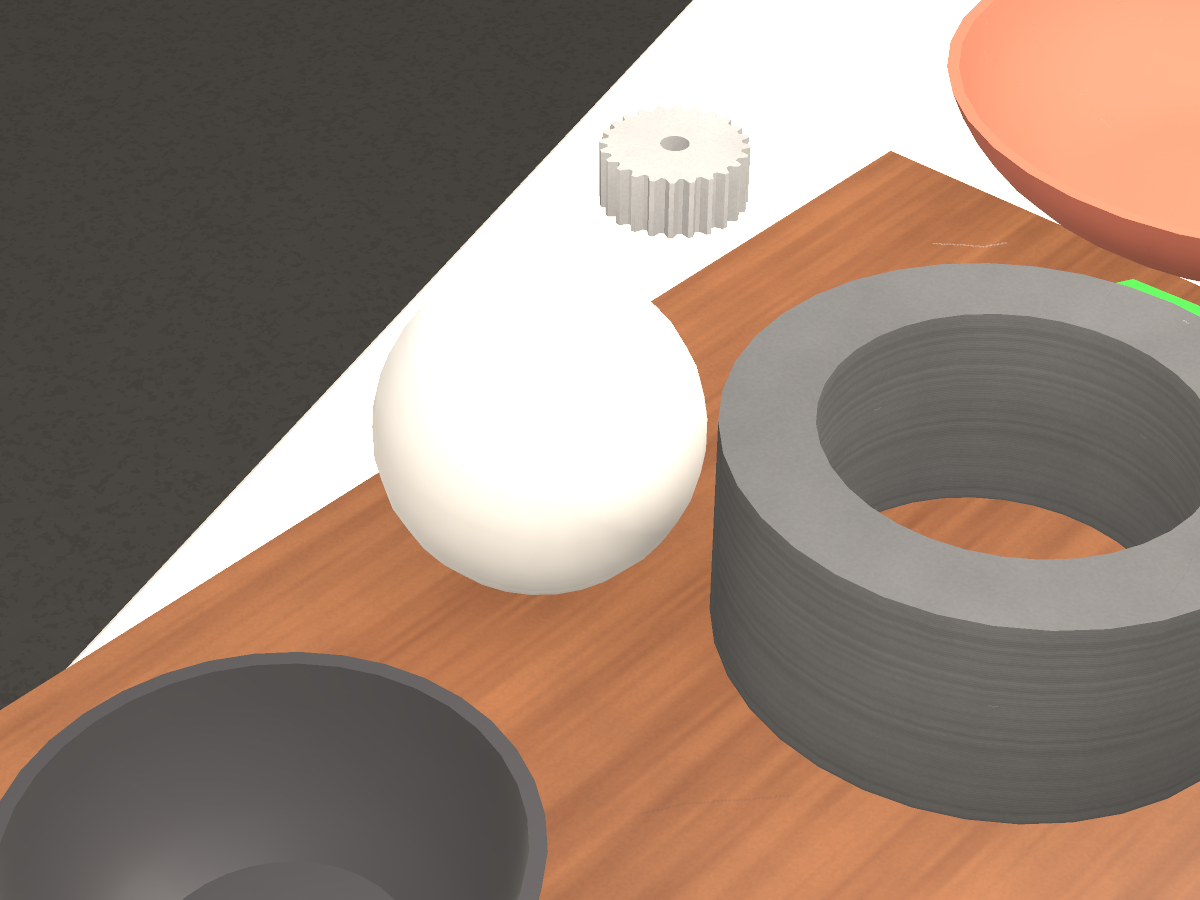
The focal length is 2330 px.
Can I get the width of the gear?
About 3.7 cm.
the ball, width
About 6.5 cm.
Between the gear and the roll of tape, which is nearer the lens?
The roll of tape.
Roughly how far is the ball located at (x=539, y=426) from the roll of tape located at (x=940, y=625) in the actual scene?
About 8.4 cm.
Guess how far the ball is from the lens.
About 43.1 cm.
